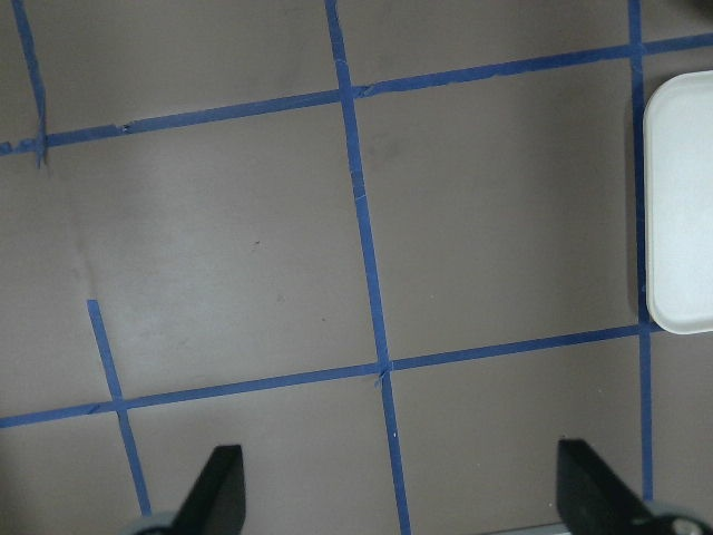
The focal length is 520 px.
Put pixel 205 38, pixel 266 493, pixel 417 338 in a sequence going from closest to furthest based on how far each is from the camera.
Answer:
pixel 205 38, pixel 417 338, pixel 266 493

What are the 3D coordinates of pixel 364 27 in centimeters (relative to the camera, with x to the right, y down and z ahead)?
(0.5, -19.2, 41.4)

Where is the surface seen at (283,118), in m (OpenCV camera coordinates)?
(-0.062, -0.123, 0.428)

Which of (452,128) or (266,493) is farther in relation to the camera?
(266,493)

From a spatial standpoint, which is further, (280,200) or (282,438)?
(282,438)

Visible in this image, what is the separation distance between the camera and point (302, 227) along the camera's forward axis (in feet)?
1.466

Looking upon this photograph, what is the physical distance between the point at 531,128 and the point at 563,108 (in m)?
0.030

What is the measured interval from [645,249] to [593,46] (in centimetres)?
17.8

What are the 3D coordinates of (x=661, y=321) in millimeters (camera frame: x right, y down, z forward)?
(269, 48, 459)

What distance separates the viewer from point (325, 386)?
478 millimetres

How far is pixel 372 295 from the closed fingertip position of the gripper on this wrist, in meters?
0.302

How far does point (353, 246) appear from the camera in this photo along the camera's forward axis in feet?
1.480

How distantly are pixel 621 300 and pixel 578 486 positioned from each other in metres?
0.381

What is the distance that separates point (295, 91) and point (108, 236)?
202mm

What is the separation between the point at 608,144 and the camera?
43.6cm

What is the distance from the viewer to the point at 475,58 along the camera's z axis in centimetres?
42.0

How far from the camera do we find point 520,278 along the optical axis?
460mm

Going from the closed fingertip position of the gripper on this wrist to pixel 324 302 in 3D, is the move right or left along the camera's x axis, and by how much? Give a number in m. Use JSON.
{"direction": "left", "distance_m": 0.042}

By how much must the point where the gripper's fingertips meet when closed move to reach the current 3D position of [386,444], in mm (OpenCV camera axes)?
(14, 110, 331)

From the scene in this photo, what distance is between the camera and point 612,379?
481mm

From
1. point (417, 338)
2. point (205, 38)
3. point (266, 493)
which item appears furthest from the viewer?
point (266, 493)

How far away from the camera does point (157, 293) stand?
45.6 centimetres

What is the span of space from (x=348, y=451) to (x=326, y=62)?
0.349 meters

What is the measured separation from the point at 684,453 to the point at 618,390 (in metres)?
0.098

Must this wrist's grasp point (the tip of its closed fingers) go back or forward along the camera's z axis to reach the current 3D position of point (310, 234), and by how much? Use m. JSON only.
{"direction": "forward", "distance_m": 0.288}

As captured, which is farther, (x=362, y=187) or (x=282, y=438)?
(x=282, y=438)

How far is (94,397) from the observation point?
1.561ft
